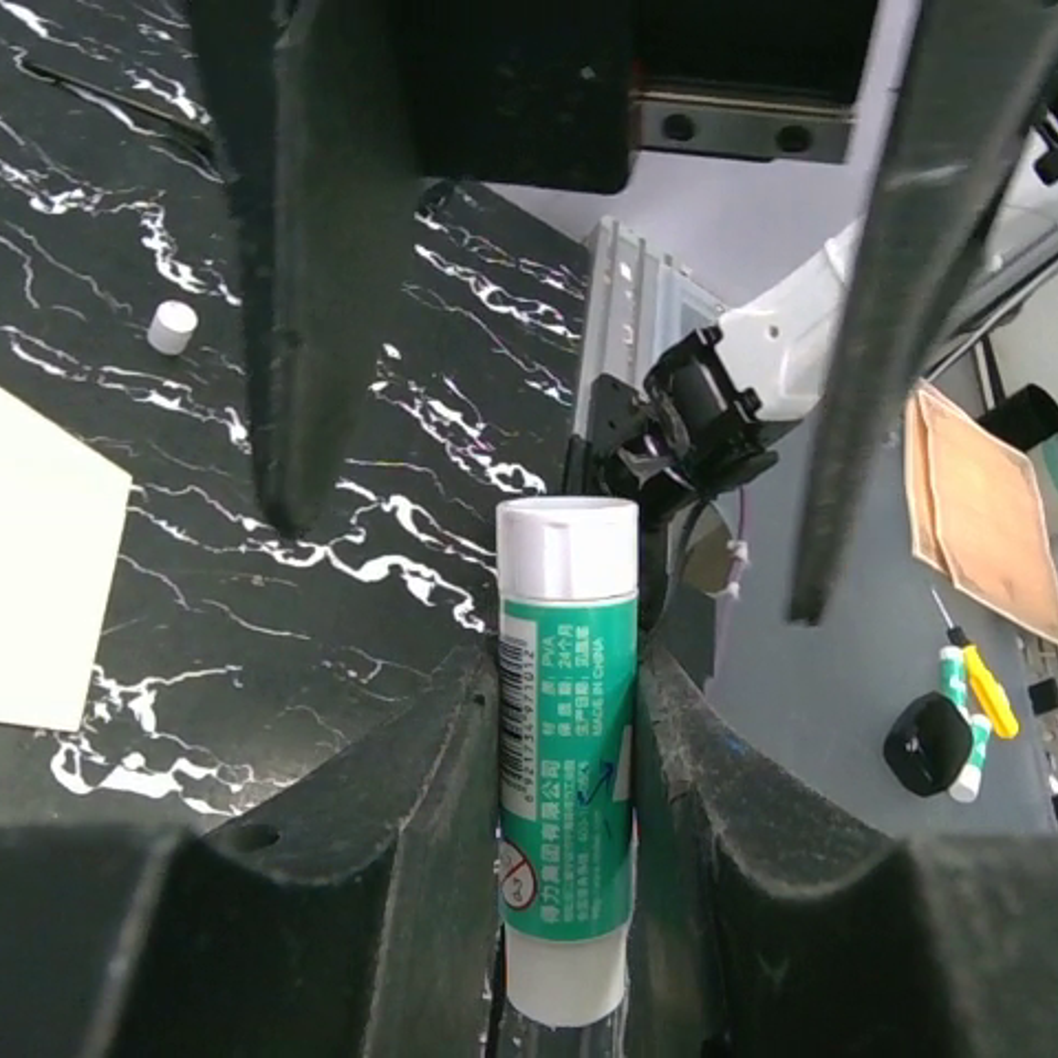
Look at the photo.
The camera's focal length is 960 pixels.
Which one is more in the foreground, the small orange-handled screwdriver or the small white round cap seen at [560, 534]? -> small white round cap
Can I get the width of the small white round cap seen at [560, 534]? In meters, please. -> 0.018
